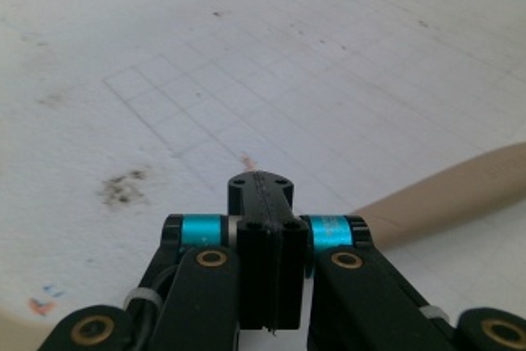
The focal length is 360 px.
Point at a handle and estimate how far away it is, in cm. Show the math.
Pixel: (502, 175)
Endpoints: (455, 166), (474, 216)
Span in pixels = √((474 − 455)² + (216 − 166)²) = 53 px
True span ≈ 2.2 cm
Depth = focal length × true span ÷ span in pixels = 360 × 2.2 ÷ 53 = 14.9 cm
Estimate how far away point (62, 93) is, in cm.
19.0
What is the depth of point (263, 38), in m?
0.231
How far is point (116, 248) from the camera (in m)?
0.136
